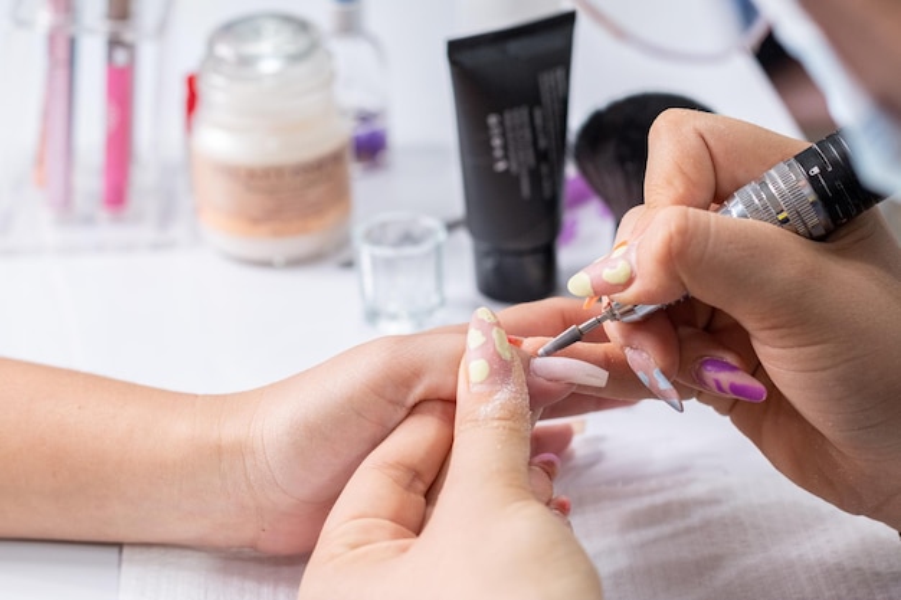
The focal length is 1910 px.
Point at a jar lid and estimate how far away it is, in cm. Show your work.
Location: (261, 45)
Edge pixels: (207, 55), (318, 35)
Span in the image = √((318 - 207)² + (55 - 35)²) = 113 px
Physical span ≈ 5.8 cm
Distance = focal length × physical span / span in the image = 1910 × 5.8 / 113 = 98.0 cm
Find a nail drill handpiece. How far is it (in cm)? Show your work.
Location: (772, 202)
Edge pixels: (539, 354), (849, 167)
Span in the image = √((849 - 539)² + (354 - 167)²) = 362 px
Physical span ≈ 13.7 cm
Distance = focal length × physical span / span in the image = 1910 × 13.7 / 362 = 72.3 cm
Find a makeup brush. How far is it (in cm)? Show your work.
Location: (622, 147)
Edge pixels: (596, 193), (652, 92)
Span in the image = √((652 - 596)² + (193 - 92)²) = 115 px
Physical span ≈ 5.4 cm
Distance = focal length × physical span / span in the image = 1910 × 5.4 / 115 = 89.7 cm
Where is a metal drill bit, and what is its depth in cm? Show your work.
Location: (596, 323)
Edge pixels: (544, 344), (664, 307)
Span in the image = √((664 - 544)² + (344 - 307)²) = 126 px
Physical span ≈ 4.9 cm
Distance = focal length × physical span / span in the image = 1910 × 4.9 / 126 = 74.3 cm
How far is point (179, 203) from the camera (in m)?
1.061
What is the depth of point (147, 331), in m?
0.946
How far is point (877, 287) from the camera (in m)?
0.730
